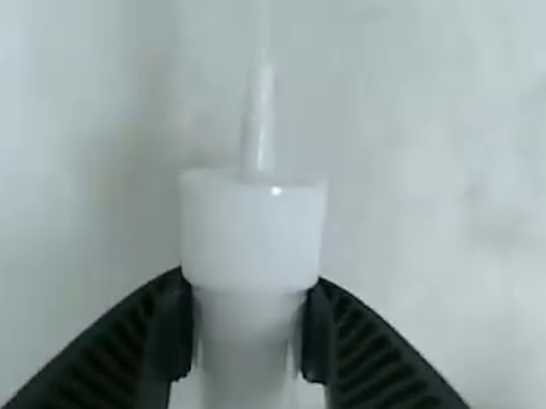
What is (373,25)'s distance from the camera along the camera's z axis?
139mm

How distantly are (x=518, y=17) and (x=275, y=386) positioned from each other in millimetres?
86

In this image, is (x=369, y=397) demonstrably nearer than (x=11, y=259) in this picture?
Yes

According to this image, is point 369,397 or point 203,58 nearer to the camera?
point 369,397

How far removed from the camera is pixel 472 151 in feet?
0.454

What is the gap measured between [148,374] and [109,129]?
0.057m

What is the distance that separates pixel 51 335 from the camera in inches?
5.85

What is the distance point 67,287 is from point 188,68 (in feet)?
0.170

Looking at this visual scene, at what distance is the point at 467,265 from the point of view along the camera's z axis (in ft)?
0.456

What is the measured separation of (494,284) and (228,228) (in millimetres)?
55

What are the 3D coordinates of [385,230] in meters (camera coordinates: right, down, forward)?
(0.023, 0.005, 0.140)

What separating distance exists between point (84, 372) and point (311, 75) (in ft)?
0.237

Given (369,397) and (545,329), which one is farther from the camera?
(545,329)

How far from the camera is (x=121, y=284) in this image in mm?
146

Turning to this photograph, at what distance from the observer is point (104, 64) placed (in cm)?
14.4

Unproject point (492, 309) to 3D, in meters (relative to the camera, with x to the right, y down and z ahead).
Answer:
(0.044, 0.021, 0.139)

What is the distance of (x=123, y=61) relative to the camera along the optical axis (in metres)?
0.143

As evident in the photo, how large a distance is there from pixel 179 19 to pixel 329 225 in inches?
2.03

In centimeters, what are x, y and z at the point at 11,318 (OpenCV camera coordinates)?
(-5.6, 2.4, 14.9)

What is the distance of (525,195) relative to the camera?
0.453 feet

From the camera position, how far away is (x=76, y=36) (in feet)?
0.473
